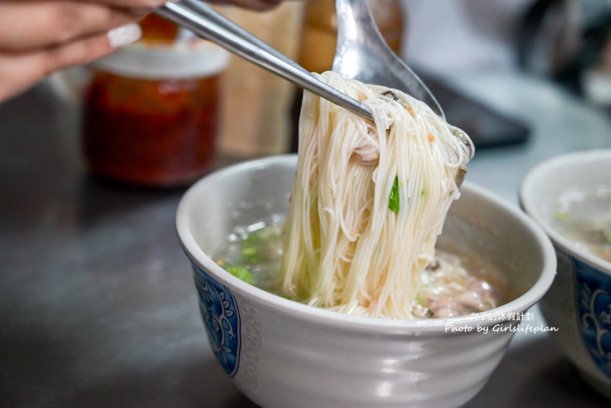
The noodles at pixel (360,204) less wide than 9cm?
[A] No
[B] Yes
B
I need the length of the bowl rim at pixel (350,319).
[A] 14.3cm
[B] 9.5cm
A
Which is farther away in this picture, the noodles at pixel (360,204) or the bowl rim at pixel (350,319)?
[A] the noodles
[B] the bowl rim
A
